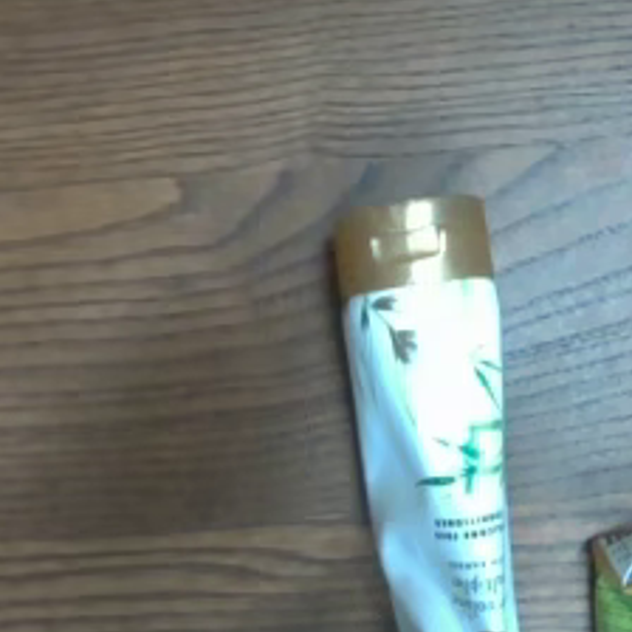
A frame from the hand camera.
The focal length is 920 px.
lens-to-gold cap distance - 27 cm
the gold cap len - 4 cm
